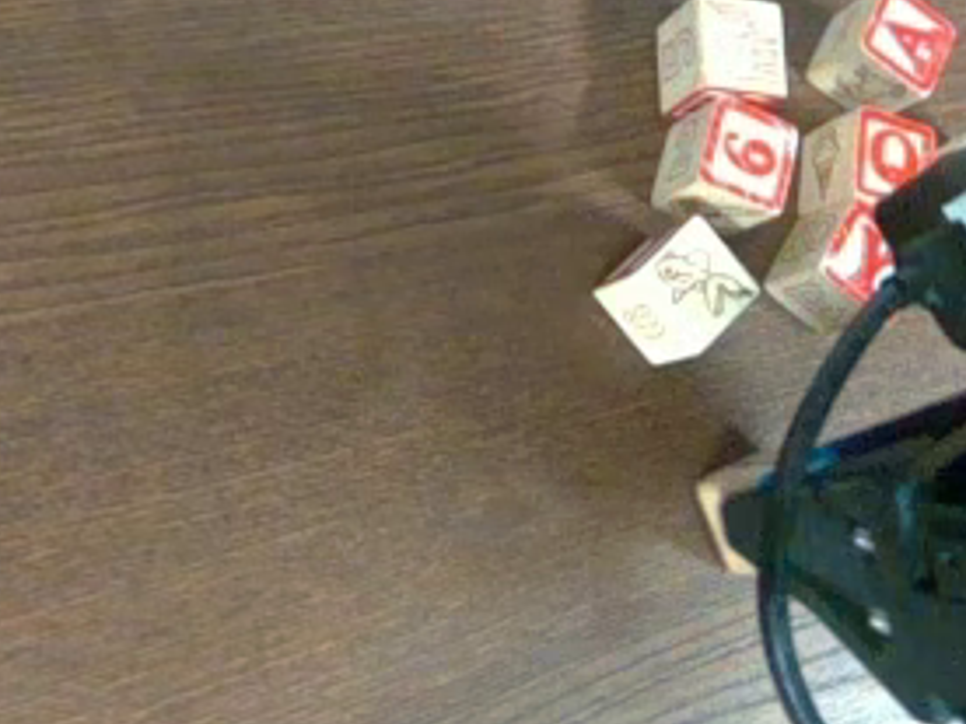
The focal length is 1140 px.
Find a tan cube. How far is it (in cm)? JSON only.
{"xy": [887, 43], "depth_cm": 37.0}
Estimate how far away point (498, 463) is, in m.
0.335
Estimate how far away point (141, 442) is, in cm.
30.5
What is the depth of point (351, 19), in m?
0.348
